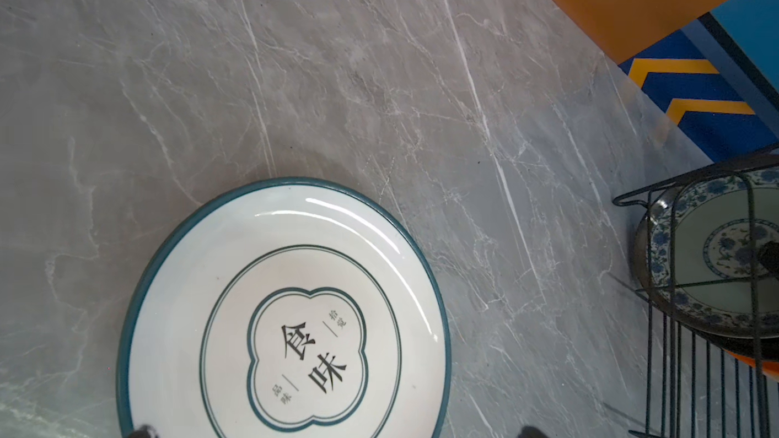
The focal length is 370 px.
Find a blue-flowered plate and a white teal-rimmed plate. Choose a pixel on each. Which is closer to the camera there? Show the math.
Blue-flowered plate: at (711, 237), depth ~ 34.7 cm
White teal-rimmed plate: at (285, 358), depth ~ 20.1 cm
Depths: 20.1 < 34.7
Closer: white teal-rimmed plate
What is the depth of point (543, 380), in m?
0.313
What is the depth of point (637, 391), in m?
0.359
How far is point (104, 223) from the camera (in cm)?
20.6
